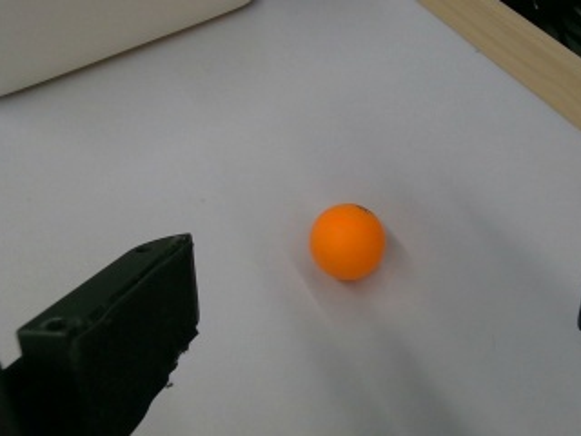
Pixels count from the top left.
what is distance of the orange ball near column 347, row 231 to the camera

The camera is 19.2 centimeters from the orange ball near column 347, row 231.

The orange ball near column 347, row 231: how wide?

3.6 centimeters

